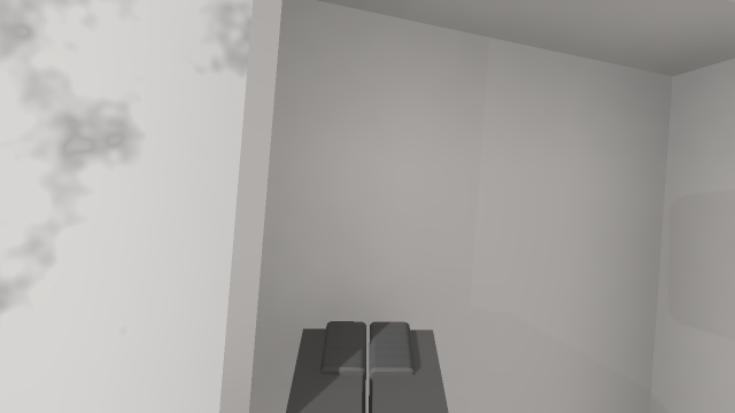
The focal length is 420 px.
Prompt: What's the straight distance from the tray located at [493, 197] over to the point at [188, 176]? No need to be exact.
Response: Approximately 8 cm.

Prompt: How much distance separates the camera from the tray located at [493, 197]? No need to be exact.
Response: Around 12 cm.

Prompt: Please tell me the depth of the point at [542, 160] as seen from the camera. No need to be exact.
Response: 13 cm from the camera.

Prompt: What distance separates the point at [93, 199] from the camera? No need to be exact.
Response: Looks like 10 cm.

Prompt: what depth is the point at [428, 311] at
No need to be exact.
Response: It's about 12 cm away.

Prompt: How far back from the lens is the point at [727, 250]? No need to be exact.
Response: The camera is 12 cm from the point at [727, 250].

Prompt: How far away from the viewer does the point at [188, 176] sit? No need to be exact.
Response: It's about 10 cm away.

